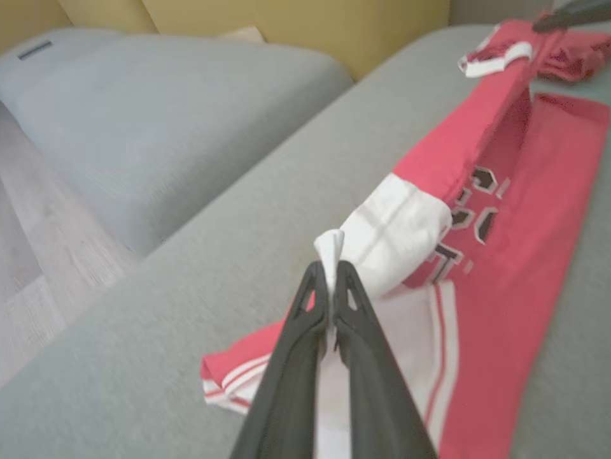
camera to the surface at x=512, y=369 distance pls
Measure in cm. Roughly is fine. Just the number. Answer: 18
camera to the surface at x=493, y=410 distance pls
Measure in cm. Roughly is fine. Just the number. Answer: 17
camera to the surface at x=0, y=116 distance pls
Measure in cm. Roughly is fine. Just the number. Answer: 231
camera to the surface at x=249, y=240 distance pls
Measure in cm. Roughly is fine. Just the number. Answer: 32
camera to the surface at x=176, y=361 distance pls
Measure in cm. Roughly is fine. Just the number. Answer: 25
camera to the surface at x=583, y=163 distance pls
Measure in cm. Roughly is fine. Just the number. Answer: 26
